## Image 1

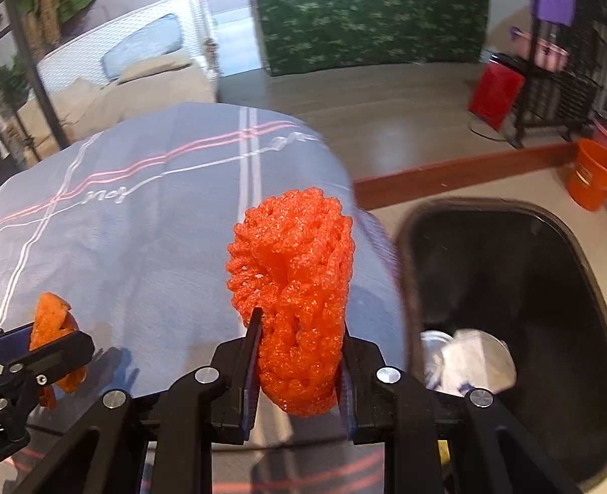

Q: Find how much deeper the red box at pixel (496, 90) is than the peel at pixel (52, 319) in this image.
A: 103 cm.
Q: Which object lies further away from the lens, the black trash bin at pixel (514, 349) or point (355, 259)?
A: The black trash bin at pixel (514, 349).
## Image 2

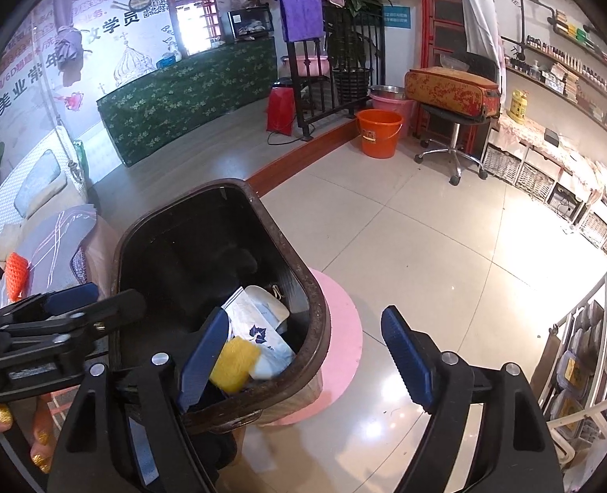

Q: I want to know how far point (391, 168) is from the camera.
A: 132 cm.
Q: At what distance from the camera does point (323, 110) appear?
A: 135 cm.
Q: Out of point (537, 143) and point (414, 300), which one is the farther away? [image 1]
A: Point (537, 143).
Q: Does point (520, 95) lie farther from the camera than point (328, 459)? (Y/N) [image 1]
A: Y.
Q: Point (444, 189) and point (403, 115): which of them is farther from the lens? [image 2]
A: Point (403, 115).
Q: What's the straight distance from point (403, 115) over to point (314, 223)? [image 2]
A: 110 cm.
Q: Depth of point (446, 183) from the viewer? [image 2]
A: 118 cm.
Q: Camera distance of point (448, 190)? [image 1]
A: 118 cm.
